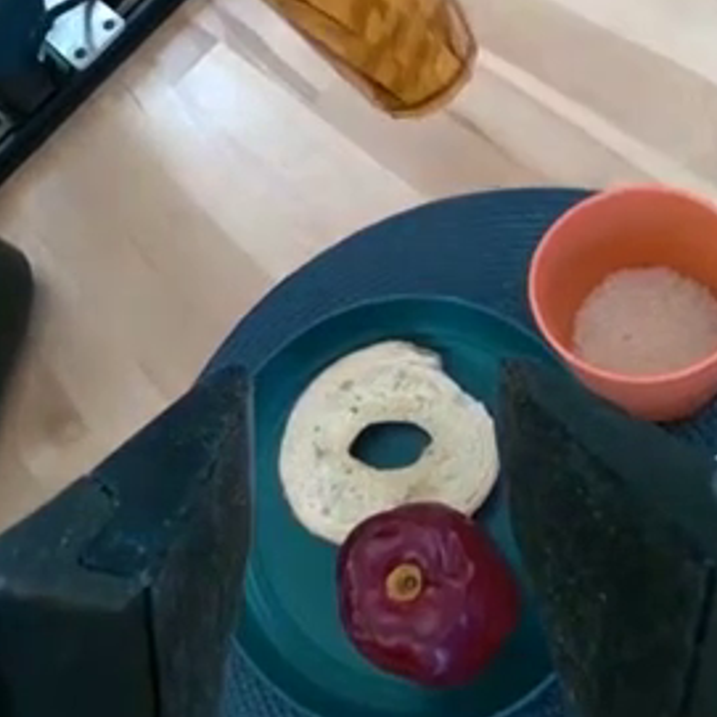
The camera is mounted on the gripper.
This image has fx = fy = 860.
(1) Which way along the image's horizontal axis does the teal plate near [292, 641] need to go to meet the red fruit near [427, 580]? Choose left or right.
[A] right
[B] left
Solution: [A] right
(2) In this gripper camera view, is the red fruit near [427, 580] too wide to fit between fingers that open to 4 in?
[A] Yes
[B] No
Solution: [B] No
